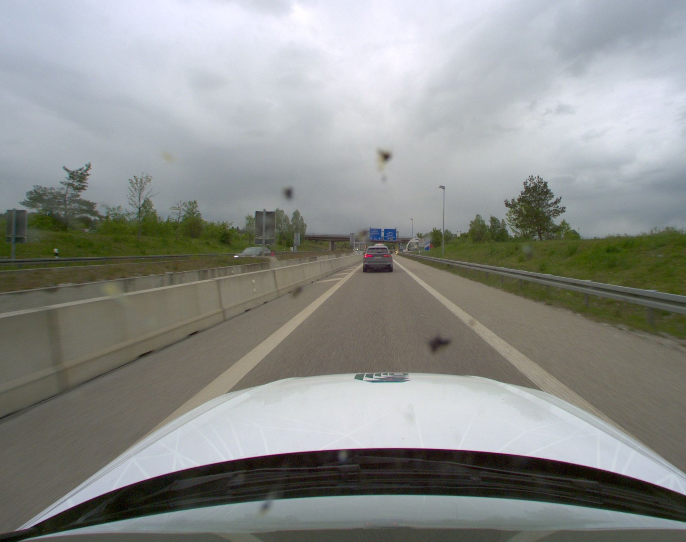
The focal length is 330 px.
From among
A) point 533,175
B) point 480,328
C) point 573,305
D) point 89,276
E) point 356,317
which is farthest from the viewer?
point 533,175

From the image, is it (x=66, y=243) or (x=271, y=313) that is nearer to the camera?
(x=271, y=313)

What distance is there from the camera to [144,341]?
5195 mm

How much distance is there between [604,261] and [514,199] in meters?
22.2

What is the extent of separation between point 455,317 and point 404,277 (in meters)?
10.7

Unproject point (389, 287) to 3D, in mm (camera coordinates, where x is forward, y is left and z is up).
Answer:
(13191, -1937, -626)

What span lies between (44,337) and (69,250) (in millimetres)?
31763

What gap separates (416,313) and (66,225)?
142ft

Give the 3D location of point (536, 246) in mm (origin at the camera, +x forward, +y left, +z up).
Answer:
(24857, -15510, 1866)

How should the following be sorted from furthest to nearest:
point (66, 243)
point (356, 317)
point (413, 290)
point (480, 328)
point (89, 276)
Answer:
point (66, 243), point (413, 290), point (89, 276), point (356, 317), point (480, 328)

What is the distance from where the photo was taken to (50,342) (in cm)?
392

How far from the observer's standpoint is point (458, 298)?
9.91 m

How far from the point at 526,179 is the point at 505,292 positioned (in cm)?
2897

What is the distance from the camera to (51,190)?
38016 mm

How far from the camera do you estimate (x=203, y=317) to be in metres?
6.73

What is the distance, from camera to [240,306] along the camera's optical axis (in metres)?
8.32

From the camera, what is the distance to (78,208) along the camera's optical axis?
38699 mm

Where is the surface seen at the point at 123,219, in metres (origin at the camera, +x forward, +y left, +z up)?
(47.83, 29.28, 6.95)

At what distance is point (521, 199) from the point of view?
33682 millimetres

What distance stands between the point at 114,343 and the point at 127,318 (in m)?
0.38

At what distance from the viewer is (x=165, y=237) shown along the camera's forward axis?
4890 centimetres

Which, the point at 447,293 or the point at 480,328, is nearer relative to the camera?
the point at 480,328

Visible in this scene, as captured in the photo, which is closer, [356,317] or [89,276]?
[356,317]
